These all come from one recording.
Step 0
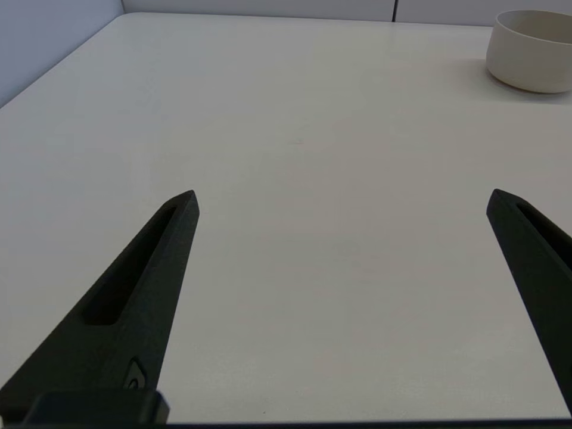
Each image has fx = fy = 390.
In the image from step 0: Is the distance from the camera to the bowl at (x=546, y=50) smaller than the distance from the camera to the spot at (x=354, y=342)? nope
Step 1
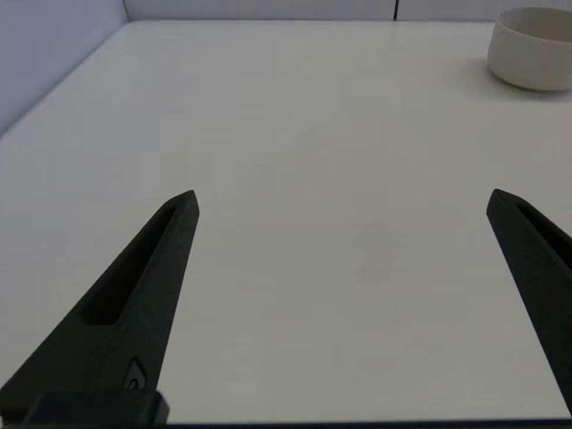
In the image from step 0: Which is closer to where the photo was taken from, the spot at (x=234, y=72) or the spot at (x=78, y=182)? spot at (x=78, y=182)
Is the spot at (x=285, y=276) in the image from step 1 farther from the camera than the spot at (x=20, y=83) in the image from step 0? nope
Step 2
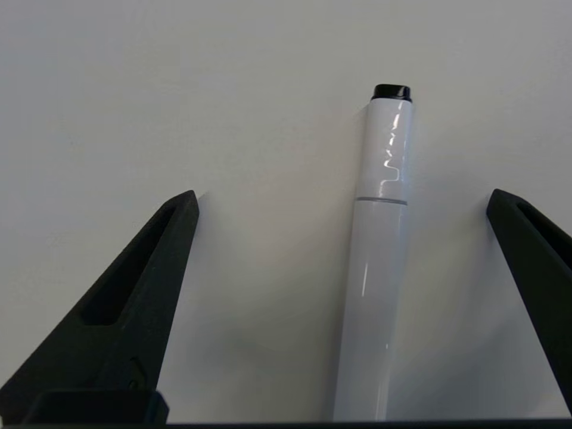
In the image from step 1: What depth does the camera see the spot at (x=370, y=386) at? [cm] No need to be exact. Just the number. 18
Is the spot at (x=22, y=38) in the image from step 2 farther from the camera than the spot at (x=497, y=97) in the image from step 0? nope
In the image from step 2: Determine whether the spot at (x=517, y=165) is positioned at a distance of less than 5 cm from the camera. nope
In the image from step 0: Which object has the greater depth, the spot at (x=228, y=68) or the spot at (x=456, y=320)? spot at (x=228, y=68)
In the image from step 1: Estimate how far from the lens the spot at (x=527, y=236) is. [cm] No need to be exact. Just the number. 9
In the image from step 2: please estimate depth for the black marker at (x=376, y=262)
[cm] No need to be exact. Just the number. 12
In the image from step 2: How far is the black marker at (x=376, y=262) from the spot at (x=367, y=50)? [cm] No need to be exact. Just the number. 7
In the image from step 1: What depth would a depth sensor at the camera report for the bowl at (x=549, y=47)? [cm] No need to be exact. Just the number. 35
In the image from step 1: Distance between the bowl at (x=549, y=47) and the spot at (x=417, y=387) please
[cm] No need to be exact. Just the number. 36
